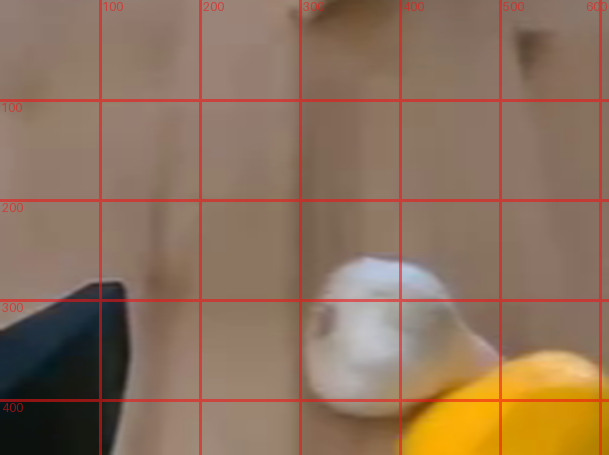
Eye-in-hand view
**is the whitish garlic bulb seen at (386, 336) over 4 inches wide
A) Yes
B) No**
B)

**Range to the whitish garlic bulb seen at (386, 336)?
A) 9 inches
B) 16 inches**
A)

